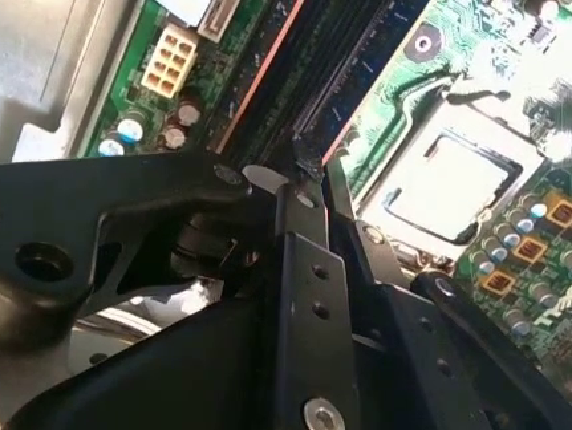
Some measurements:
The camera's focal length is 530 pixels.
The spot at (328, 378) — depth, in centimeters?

Around 7.2 cm.

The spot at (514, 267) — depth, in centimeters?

Around 21.2 cm.

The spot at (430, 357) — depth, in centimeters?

Around 8.4 cm.

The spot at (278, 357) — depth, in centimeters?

Around 7.2 cm.

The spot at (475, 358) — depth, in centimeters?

Around 9.9 cm.

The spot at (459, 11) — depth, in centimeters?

Around 15.8 cm.

